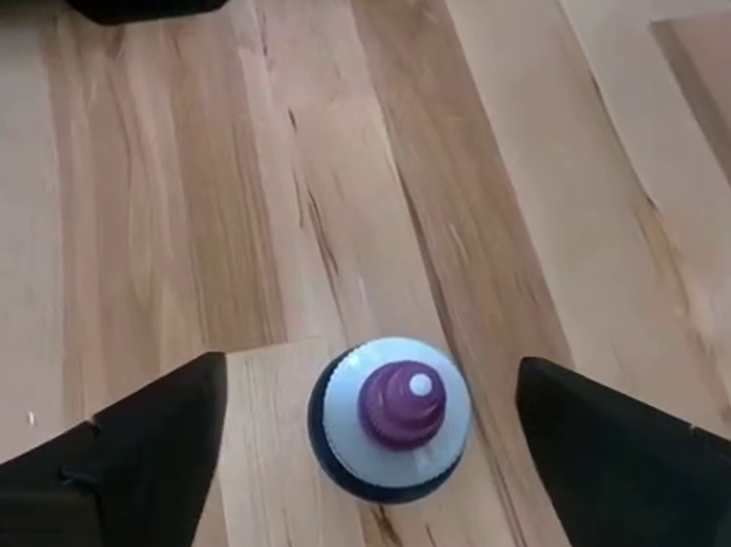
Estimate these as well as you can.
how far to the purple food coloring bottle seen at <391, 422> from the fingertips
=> 1.7 cm
